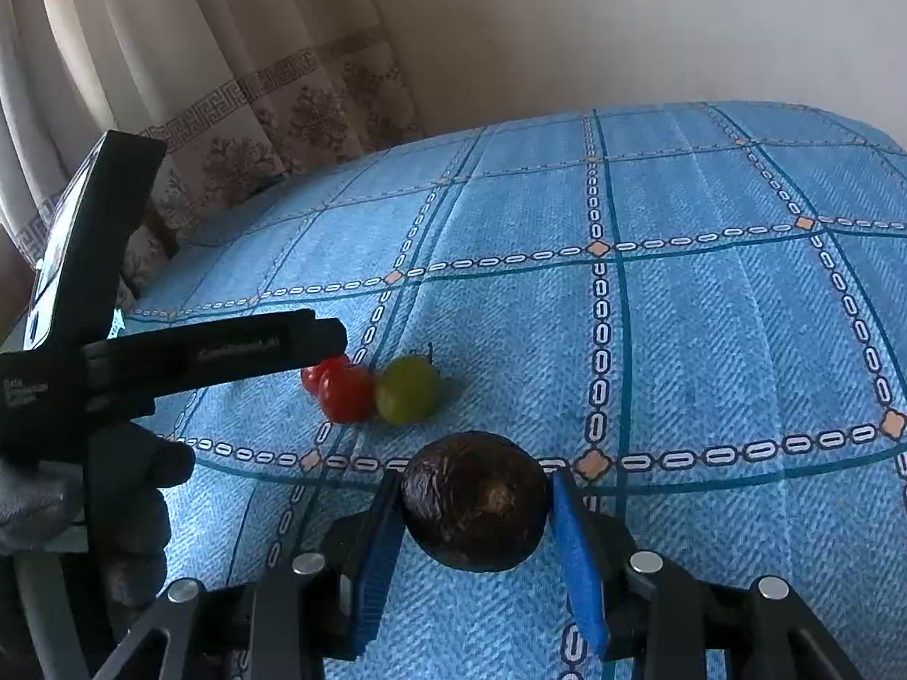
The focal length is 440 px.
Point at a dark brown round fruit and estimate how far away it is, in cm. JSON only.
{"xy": [475, 494], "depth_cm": 10.6}
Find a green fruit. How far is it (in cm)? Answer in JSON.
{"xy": [408, 389], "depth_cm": 17.6}
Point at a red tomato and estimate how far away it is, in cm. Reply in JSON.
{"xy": [341, 360], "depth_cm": 19.7}
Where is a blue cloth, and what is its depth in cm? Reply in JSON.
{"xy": [782, 360], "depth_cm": 14.7}
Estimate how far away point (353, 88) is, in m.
0.87
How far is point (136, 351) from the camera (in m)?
0.10
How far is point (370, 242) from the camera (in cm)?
30.5
